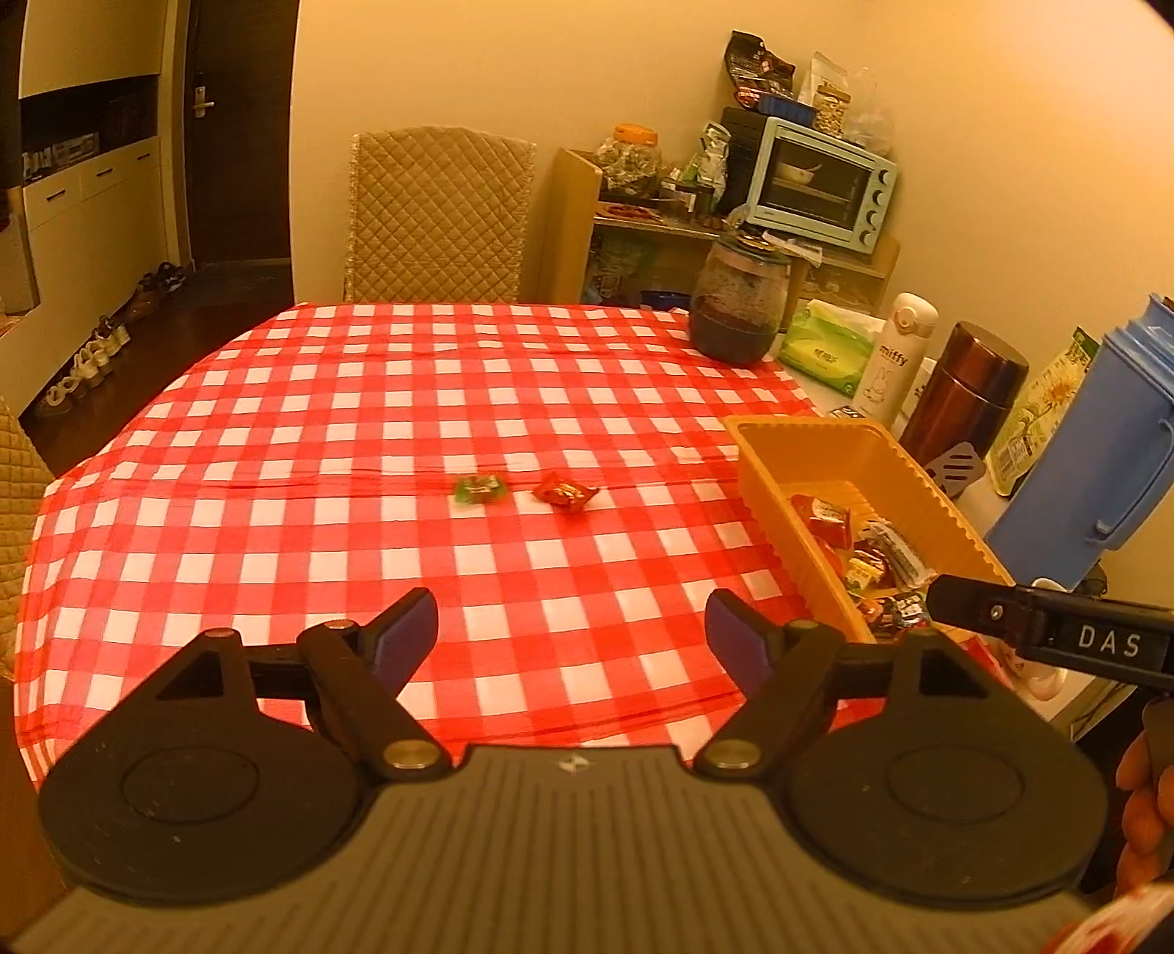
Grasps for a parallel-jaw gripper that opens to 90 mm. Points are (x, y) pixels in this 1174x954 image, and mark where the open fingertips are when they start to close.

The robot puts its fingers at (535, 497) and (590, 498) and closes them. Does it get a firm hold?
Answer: No

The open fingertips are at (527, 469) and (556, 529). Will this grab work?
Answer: No

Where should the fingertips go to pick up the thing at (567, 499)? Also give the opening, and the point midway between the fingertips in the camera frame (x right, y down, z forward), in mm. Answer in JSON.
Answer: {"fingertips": [[548, 469], [581, 520]], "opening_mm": 65, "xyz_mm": [-6, 26, 459]}

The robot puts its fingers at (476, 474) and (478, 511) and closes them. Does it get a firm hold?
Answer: Yes

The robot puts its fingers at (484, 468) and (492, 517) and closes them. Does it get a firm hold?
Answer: Yes

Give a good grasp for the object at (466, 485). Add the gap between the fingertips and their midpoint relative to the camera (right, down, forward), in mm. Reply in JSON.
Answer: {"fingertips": [[434, 493], [519, 488]], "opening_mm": 70, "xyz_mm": [-77, 23, 447]}

